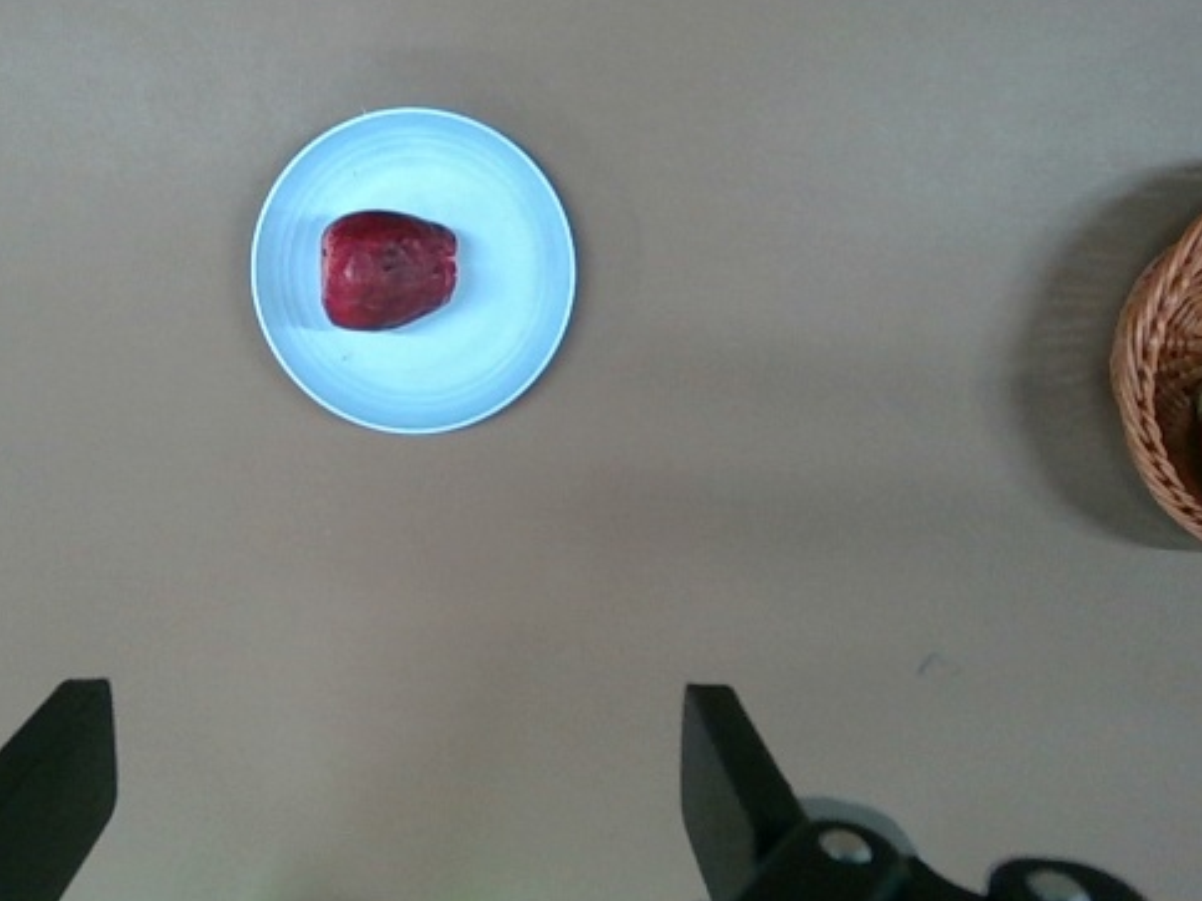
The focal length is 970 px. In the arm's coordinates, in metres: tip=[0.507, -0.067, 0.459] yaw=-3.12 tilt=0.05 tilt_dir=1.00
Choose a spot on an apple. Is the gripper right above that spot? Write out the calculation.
Apple: at (389, 267)
Where the gripper would land: (463, 380)
Error right in the image ~ -0.039 m
Error up in the image ~ 0.073 m
Image right, in the arm's axes = (cos(yaw), sin(yaw)) = (cos(-3.12), sin(-3.12)) = (-1.000, -0.022)
Image up, in the arm's axes = (-sin(yaw), cos(yaw)) = (0.022, -1.000)
Move = error right * image right + error up * image up = -0.039 * (-1.000, -0.022) + 0.073 * (0.022, -1.000) = (0.041, -0.072) m
New position = tip + move = (0.507, -0.067) + (0.041, -0.072) = (0.548, -0.139) m
Distance to move = sqrt(0.041**2 + (-0.072)**2) = 0.083 m
Lined up (within 0.02 m)? 0.083 >= 0.02, so no
